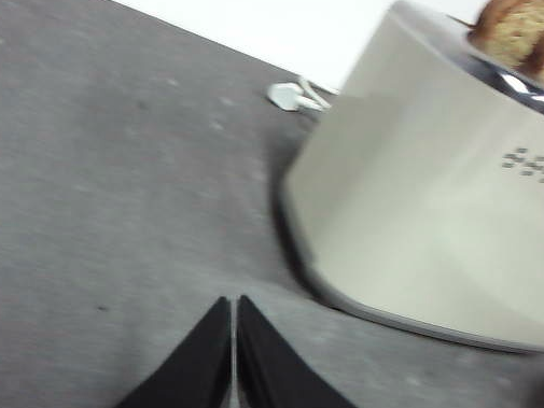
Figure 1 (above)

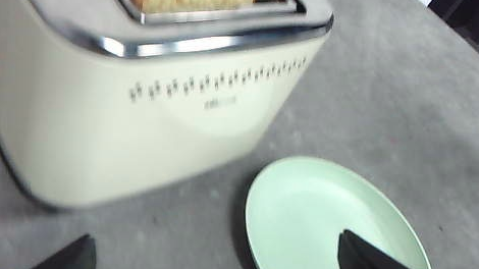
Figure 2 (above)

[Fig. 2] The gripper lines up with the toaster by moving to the left.
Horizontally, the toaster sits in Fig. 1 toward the right.
